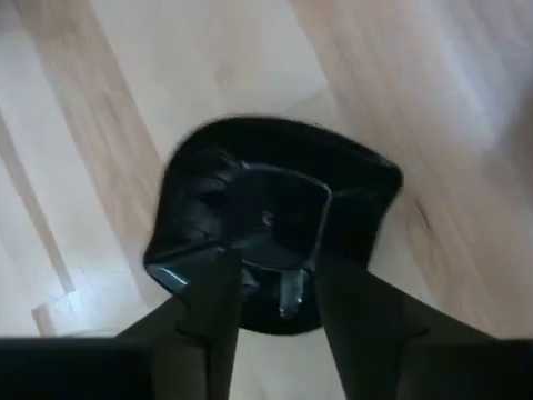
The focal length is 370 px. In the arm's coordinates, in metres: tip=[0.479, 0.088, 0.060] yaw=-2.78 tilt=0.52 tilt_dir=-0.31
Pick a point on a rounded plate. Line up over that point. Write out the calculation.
Rounded plate: at (271, 240)
Where the gripper would land: (301, 251)
Error right in the picture ≈ -0.010 m
Error up in the picture ≈ 0.004 m
Picture right, in the arm's axes = (cos(yaw), sin(yaw)) = (cos(-2.78), sin(-2.78)) = (-0.935, -0.354)
Picture up, in the arm's axes = (-sin(yaw), cos(yaw)) = (0.354, -0.935)
Move = error right * picture right + error up * picture up = -0.010 * (-0.935, -0.354) + 0.004 * (0.354, -0.935) = (0.011, 0.000) m
Goal = tip + move = (0.479, 0.088) + (0.011, 0.000) = (0.490, 0.088) m
Distance to move = sqrt(0.011^2 + 0.000^2) = 0.011 m
Already lined up (within 0.02 m)? 0.011 < 0.02, so yes
